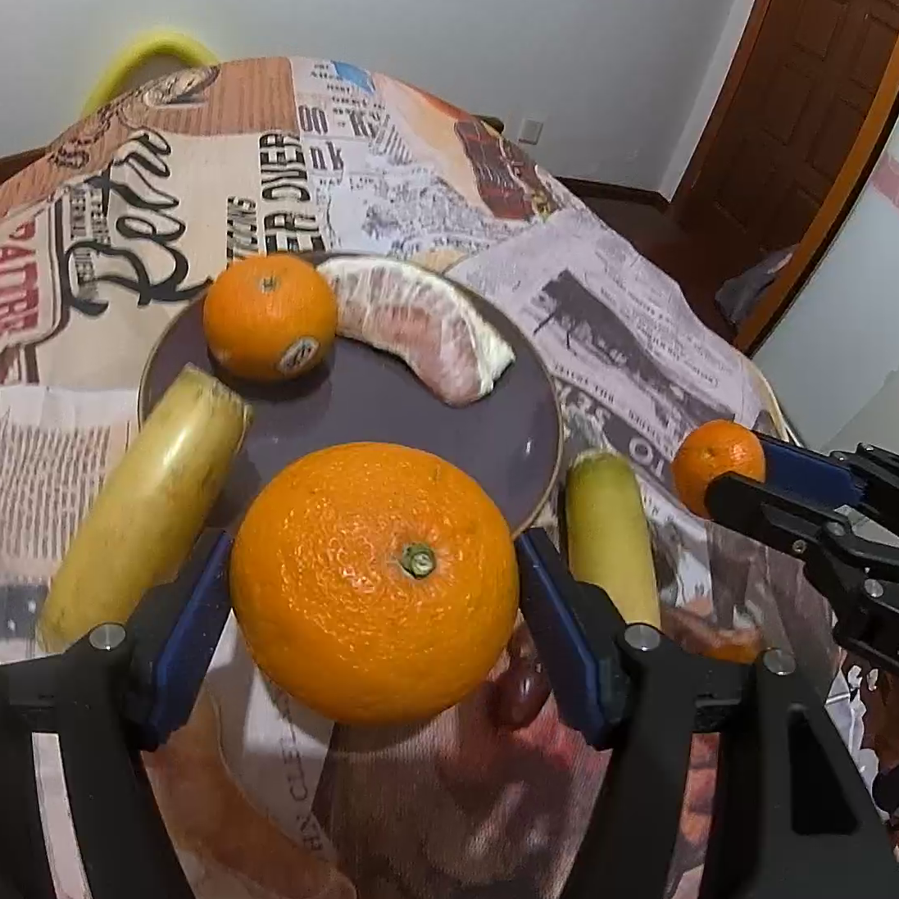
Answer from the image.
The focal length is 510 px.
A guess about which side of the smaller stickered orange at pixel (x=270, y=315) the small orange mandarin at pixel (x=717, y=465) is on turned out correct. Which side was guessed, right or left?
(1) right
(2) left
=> (1) right
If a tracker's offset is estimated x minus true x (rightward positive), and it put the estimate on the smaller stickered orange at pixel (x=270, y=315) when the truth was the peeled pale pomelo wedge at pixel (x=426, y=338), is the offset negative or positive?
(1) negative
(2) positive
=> (1) negative
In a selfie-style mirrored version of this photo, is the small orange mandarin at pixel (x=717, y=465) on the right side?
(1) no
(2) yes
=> (1) no
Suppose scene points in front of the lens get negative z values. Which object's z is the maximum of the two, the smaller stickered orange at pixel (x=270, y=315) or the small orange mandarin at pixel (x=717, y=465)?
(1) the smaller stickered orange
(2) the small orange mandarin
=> (2) the small orange mandarin
